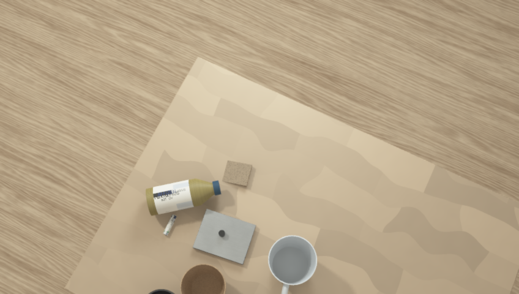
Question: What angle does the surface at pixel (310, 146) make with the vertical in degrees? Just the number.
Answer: 90

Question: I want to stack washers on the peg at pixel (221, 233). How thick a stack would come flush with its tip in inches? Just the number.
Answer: 0.5

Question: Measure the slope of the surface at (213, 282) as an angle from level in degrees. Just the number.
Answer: 0

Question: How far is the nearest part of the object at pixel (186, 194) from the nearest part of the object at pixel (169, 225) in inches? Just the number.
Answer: 0.3

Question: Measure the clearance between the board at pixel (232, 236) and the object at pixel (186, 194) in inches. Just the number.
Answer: 0.5

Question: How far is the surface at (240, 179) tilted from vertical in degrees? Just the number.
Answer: 78

